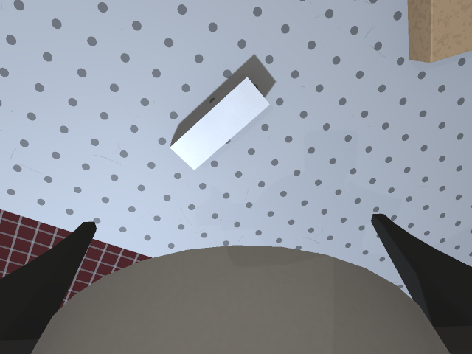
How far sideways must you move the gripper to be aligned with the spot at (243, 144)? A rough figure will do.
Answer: Probably 0.01 metres right.
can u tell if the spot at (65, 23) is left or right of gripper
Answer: That's left.
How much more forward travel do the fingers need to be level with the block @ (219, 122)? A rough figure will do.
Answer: 0.11 metres in the pointing direction.
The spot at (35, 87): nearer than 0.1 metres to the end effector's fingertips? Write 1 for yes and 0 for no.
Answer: 0
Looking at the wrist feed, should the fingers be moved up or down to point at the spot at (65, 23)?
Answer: Head up to aim at the spot at (65, 23).
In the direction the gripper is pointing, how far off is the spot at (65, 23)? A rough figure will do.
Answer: 0.13 metres.
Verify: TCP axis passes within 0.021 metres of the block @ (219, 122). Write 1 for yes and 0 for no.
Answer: 1
